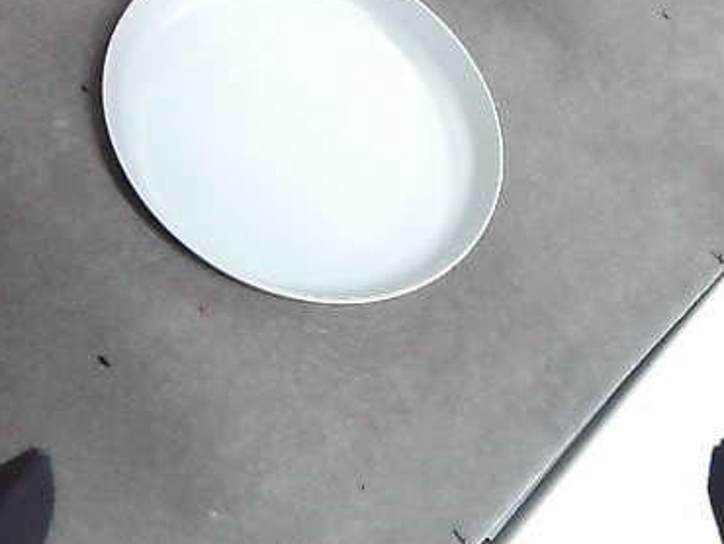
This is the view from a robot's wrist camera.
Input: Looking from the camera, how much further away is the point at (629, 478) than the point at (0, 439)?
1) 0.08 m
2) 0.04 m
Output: 1) 0.08 m
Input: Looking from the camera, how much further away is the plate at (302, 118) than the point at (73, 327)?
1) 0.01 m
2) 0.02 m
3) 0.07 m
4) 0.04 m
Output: 3) 0.07 m
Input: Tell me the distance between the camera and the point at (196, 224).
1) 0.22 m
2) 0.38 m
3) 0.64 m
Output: 2) 0.38 m
